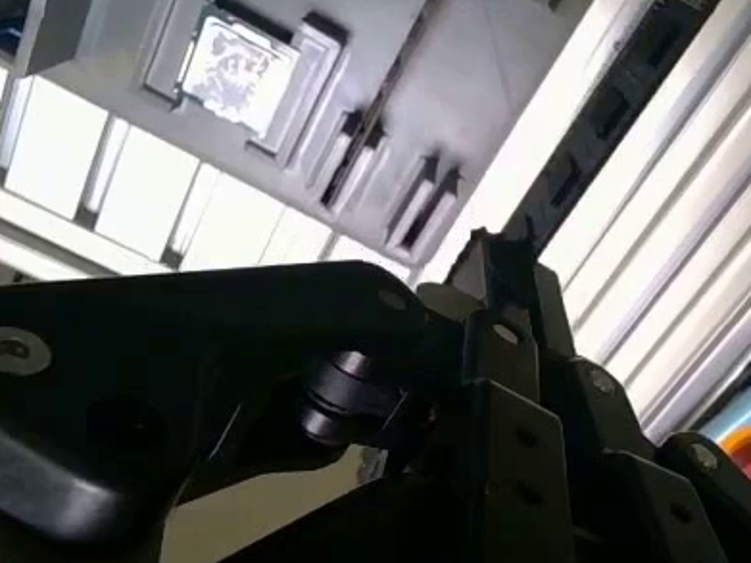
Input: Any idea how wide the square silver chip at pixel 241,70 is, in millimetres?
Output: roughly 36 mm
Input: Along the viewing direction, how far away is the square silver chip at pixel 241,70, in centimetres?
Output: That's 28.3 cm.
